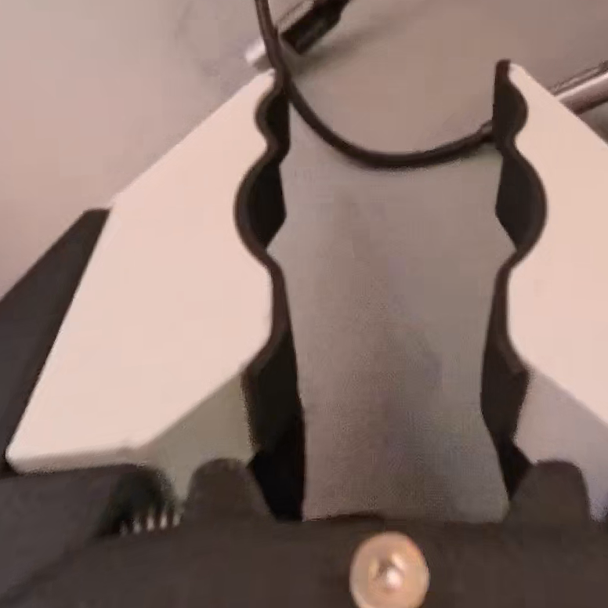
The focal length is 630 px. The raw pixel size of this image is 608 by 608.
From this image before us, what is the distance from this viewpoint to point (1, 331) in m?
0.08

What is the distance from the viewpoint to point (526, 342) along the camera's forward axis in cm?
7.3

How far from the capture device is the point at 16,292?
0.284 feet

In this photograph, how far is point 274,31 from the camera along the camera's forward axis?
0.581 ft

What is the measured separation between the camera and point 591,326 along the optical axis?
7.3 cm

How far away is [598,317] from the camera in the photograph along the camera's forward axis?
7.4 cm

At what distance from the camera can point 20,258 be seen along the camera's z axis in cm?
19.0

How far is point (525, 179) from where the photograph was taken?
0.306 ft
